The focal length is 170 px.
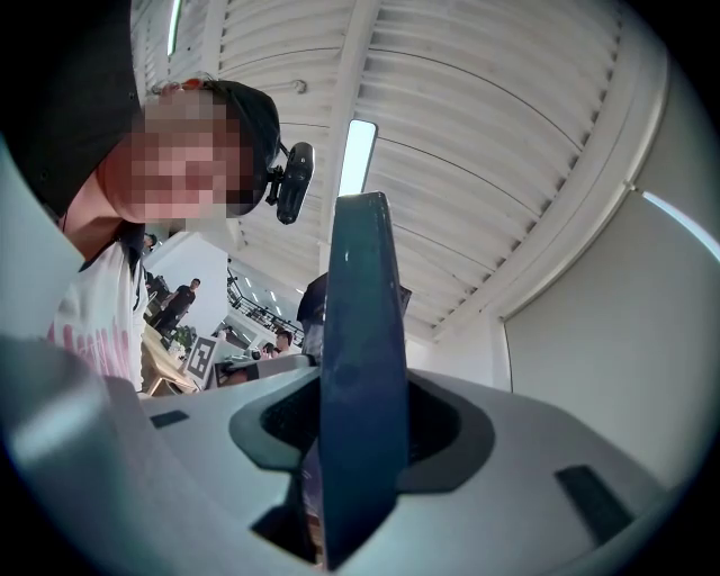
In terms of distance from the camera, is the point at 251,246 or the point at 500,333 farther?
the point at 251,246

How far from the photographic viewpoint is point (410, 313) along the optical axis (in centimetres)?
237.5

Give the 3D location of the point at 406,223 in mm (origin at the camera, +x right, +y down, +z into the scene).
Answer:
(429, -583, 1525)

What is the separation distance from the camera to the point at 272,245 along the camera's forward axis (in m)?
2.478

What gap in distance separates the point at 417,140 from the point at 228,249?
11.759 ft

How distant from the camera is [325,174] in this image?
131.3 centimetres

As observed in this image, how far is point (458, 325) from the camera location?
1914mm

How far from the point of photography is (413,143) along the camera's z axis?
3.431 ft

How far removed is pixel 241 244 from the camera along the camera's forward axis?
107.78 inches

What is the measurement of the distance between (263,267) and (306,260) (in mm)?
817

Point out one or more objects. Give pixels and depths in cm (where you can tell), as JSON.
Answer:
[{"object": "ceiling light", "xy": [357, 154], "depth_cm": 95.4}, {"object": "person", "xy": [107, 311]}, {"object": "dark book", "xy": [362, 303]}]

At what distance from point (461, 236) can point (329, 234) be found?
131.1 centimetres

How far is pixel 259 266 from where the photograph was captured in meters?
2.570

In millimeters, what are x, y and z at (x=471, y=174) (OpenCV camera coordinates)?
(852, -848, 1036)

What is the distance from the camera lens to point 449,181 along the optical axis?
1141 mm

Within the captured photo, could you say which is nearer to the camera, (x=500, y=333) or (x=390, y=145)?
(x=390, y=145)

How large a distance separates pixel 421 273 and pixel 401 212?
0.737m

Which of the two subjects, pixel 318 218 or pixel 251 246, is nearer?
pixel 318 218
